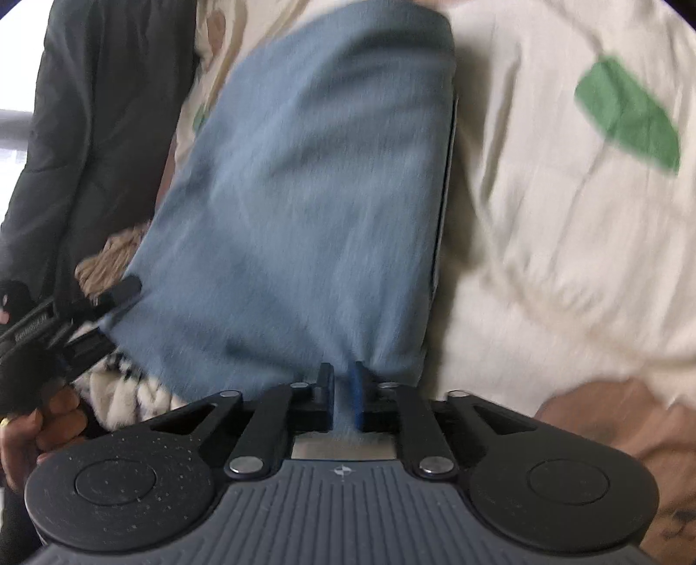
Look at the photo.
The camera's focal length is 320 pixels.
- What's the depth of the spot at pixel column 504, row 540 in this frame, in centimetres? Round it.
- ~4 cm.
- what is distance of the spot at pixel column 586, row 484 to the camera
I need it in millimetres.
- ~42 mm.
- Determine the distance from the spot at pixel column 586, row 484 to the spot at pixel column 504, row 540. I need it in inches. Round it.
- ~1 in.
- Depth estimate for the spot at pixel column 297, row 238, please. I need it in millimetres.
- ~180 mm.
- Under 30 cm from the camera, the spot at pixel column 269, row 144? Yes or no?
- Yes.
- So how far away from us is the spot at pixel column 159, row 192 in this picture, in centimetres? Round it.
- ~59 cm.
